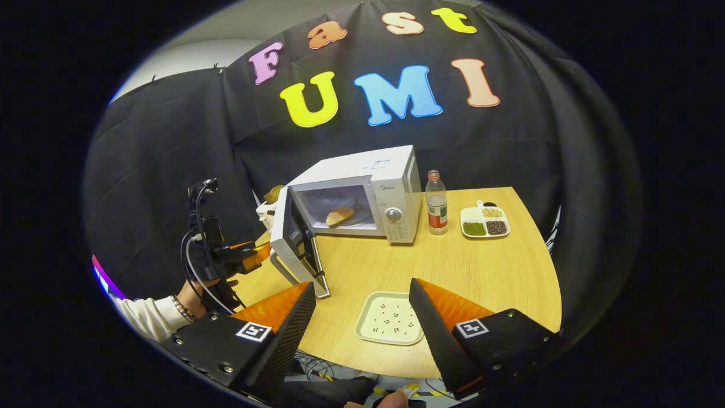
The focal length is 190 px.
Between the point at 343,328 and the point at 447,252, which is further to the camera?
the point at 447,252

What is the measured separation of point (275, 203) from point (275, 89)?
30.04 inches

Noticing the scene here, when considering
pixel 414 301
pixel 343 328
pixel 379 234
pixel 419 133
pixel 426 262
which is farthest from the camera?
pixel 419 133

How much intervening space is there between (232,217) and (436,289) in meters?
1.331

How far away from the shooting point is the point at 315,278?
0.403 metres

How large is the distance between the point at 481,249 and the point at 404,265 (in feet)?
0.745

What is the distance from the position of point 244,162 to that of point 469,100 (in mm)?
1372

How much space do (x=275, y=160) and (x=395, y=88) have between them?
82.2 centimetres

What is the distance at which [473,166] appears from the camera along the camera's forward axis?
0.741 meters

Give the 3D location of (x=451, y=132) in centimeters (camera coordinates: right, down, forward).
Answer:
(39.4, -36.1, 70.9)

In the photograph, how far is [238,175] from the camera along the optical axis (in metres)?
1.040

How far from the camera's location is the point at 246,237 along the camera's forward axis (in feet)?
3.599

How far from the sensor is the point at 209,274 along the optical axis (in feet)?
0.752

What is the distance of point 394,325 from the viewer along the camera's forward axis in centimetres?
32.2

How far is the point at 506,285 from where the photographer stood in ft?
0.992

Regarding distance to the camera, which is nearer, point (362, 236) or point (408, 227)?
point (408, 227)

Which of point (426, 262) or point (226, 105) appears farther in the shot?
point (226, 105)

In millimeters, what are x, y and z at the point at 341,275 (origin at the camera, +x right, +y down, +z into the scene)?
(-61, 234, 507)

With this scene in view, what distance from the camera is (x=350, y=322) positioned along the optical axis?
14.02 inches

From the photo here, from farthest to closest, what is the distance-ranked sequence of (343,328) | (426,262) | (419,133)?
(419,133) → (426,262) → (343,328)

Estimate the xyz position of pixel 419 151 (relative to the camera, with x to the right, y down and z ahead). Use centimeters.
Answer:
(26.4, -27.6, 81.3)

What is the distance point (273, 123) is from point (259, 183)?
457 mm

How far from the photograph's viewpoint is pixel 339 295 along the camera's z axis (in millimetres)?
442
